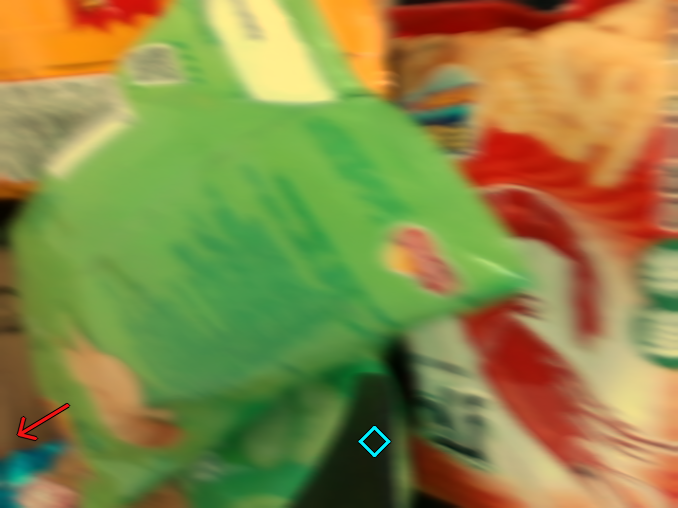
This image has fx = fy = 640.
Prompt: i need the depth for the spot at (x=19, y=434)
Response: 28.2 cm

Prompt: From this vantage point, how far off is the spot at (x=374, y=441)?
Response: 8.7 cm

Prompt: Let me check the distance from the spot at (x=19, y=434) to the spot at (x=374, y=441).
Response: 24.8 cm

